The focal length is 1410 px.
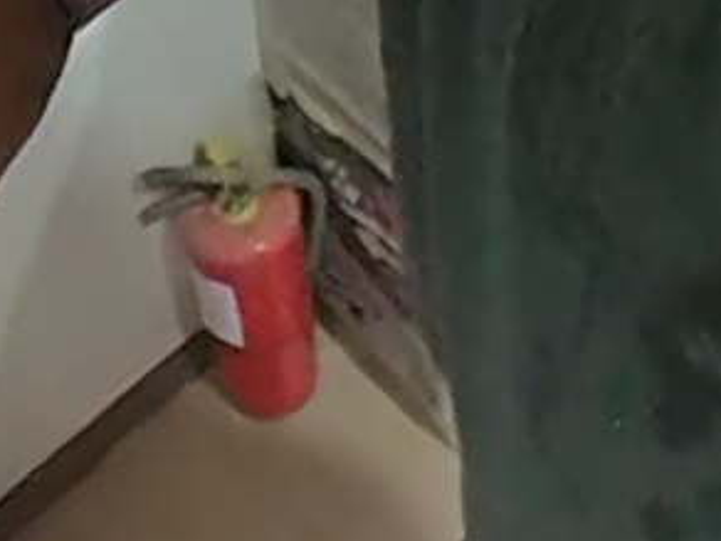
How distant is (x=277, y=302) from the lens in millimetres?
1572

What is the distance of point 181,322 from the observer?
177.6cm

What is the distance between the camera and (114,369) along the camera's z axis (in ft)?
5.73

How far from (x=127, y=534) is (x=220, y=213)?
52.7 centimetres

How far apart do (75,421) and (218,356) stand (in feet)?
0.65

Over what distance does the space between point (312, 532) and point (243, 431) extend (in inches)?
6.38

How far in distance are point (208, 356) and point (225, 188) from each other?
407 mm

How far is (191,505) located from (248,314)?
0.40 m

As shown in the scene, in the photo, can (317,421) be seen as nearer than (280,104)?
No

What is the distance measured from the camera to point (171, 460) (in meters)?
1.86

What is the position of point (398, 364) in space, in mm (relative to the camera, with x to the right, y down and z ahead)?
(48, 118, 1763)

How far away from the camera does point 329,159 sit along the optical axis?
1.51 m

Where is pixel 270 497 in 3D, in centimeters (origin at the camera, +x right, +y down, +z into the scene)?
(-11.8, 29.9, 186.3)

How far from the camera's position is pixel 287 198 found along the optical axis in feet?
4.99

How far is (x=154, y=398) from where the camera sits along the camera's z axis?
1861 millimetres

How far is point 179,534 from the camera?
183.5cm

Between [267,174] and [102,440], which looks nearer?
[267,174]

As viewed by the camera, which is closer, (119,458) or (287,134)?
(287,134)

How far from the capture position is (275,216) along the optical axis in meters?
1.51

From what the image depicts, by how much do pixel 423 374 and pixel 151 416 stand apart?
36.8cm

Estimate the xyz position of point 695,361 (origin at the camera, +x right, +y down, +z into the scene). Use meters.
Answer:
(0.070, 0.019, 0.289)
